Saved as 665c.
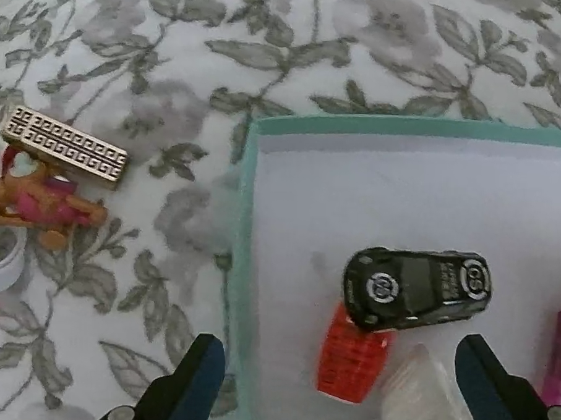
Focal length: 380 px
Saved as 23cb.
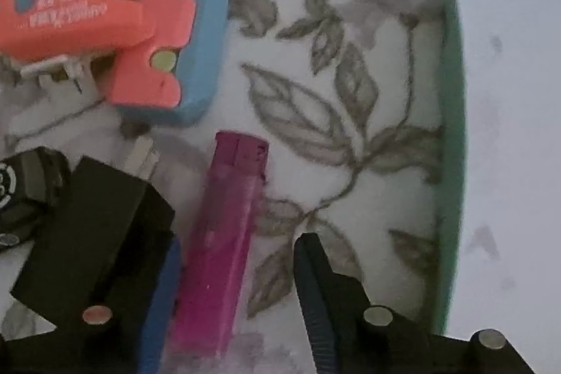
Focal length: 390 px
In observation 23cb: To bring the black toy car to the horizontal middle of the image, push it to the right.
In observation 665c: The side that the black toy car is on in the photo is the right.
